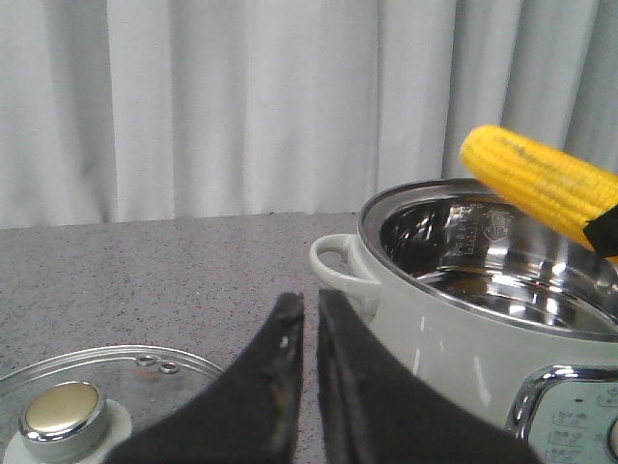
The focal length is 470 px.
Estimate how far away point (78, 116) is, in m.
0.616
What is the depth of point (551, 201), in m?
0.287
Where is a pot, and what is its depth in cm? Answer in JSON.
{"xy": [537, 333], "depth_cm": 24.3}
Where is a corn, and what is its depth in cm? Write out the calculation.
Position in the image: (565, 192)
Endpoints: (531, 215), (564, 153)
Apparent size = sqrt((564 - 531)^2 + (215 - 153)^2) = 70 px
True size ≈ 4.2 cm
Distance = focal length * true size / apparent size = 470 * 4.2 / 70 = 28.2 cm
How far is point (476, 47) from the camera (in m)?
0.704
